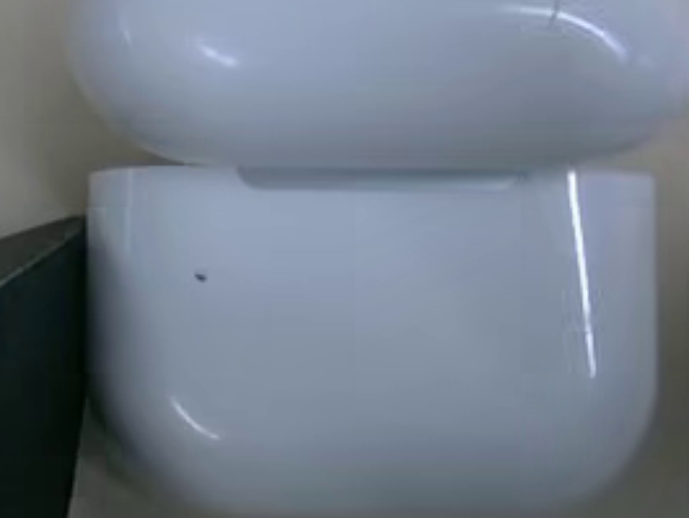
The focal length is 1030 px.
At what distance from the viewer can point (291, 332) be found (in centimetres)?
8.1

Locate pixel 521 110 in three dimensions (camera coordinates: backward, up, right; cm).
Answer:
(-8.0, 1.2, 1.4)

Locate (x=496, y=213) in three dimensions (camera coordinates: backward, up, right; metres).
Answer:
(-0.083, 0.004, 0.012)

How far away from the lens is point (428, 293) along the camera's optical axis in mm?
81

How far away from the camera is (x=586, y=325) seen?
0.085 m

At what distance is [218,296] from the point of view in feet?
0.266

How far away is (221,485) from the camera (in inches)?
3.26

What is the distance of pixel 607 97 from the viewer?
80 millimetres

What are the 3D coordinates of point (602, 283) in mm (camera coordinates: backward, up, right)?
(-85, -2, 21)

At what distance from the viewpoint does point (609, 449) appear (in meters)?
0.086

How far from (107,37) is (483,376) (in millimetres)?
40

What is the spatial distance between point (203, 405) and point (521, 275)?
1.08 inches

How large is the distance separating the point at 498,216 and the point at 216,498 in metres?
0.032

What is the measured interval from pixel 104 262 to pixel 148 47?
1.9 centimetres

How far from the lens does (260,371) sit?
0.266 ft

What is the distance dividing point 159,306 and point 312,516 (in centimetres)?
2.1

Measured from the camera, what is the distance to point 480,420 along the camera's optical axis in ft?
0.274
